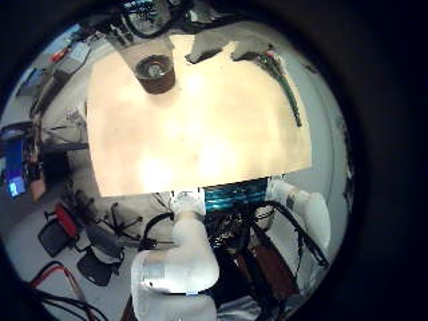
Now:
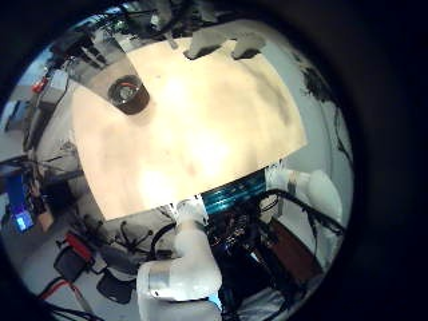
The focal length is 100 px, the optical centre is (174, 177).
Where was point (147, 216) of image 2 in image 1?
[141, 201]
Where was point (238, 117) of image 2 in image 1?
[255, 123]
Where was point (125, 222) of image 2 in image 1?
[116, 204]
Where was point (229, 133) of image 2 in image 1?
[243, 135]
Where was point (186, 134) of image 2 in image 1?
[203, 126]
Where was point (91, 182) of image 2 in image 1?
[95, 155]
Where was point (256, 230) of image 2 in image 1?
[245, 237]
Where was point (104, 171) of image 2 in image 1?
[111, 146]
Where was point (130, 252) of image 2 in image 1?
[116, 234]
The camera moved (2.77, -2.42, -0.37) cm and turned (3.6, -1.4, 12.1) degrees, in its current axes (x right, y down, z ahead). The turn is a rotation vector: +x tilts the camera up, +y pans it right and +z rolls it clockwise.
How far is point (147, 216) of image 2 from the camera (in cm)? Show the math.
In image 1: (141, 201)
Lens distortion: small
Without the rotation = (141, 201) rotated by (-3.6, 1.4, -12.1) degrees = (150, 214)
Shift in x = 150 - 147 = 3 px, too small to triangulate
Depth by eye: about 123.0 cm
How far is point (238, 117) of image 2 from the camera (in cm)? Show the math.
In image 1: (255, 123)
Lens distortion: too large to triangulate
Depth by eye: about 28.9 cm
